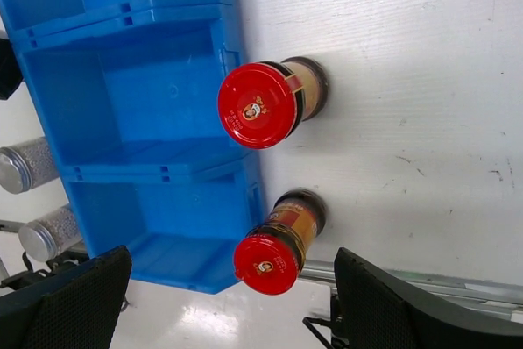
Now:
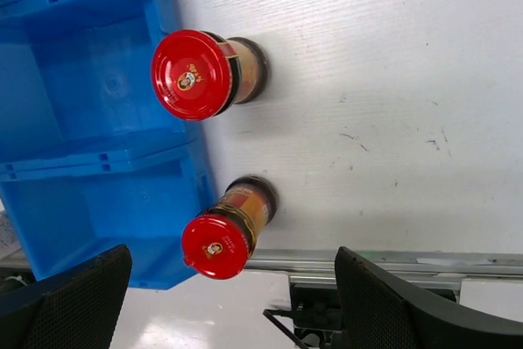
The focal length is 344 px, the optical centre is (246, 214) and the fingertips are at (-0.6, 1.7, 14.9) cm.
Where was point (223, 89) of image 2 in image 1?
[288, 122]
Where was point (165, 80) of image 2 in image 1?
[230, 108]
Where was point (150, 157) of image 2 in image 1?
[207, 171]
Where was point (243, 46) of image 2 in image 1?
[306, 68]
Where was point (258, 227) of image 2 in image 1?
[307, 245]
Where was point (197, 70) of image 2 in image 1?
[263, 102]
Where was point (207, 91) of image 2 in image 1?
[271, 122]
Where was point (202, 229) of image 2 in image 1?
[255, 248]
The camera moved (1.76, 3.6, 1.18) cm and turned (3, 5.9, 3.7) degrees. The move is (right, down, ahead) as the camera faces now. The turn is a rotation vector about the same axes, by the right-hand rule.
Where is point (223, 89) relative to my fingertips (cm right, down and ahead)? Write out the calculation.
In image 1: (288, 122)
Lens distortion: small
Without the rotation = (288, 122) rotated by (-3, -5.9, -3.7) degrees = (247, 140)
Shift in y = 140 − 89 = 51 px
Pixels from centre = 140 − 214 = -74 px
Depth = (focal length × move down − pixels from centre × move ahead) / shift = (344 × 3.6 − (-74) × 1.18) / 51 = (1238.4 − (-87.32)) / 51 = 1325.72 / 51 = 26.0 cm
Right of the camera = (x − centre x) × depth / focal length = (223 − 246) × 26.0 / 344 = -1.7 cm
Down from the camera = (y − centre y) × depth / focal length = (89 − 214) × 26.0 / 344 = -9.4 cm
From the fingertips = (right, down, depth) − fingertips = (-1.7, -9.4, 26.0) − (-0.6, 1.7, 14.9) = (-1.1, -11.1, 11.1) cm
If I closed now, would that point be between the fingertips? no
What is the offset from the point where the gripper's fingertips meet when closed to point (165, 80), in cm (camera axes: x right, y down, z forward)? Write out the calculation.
In image 1: (230, 108)
Lens distortion: small
Without the rotation = (230, 108) rotated by (-3, -5.9, -3.7) degrees = (188, 129)
Shift in y = 129 − 80 = 49 px
Pixels from centre = 129 − 214 = -85 px
Depth = (focal length × move down − pixels from centre × move ahead) / shift = (344 × 3.6 − (-85) × 1.18) / 49 = (1238.4 − (-100.3)) / 49 = 1338.7 / 49 = 27.3 cm
Right of the camera = (x − centre x) × depth / focal length = (165 − 246) × 27.3 / 344 = -6.4 cm
Down from the camera = (y − centre y) × depth / focal length = (80 − 214) × 27.3 / 344 = -10.6 cm
From the fingertips = (right, down, depth) − fingertips = (-6.4, -10.6, 27.3) − (-0.6, 1.7, 14.9) = (-5.8, -12.3, 12.4) cm
If I closed now, would that point be between the fingertips? no
